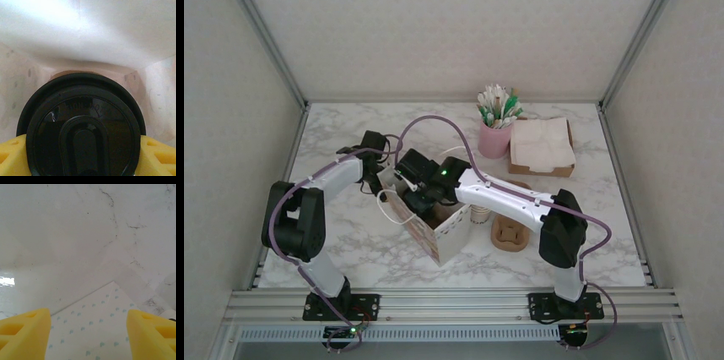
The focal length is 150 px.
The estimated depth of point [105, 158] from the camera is seventy-five millimetres.
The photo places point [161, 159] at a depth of sixty-seven millimetres.
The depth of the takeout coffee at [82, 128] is seventy-six millimetres.
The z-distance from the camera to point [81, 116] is seventy-seven millimetres.
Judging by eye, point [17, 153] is sixty-seven millimetres from the camera.
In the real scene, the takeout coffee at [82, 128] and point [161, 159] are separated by forty millimetres, point to point.
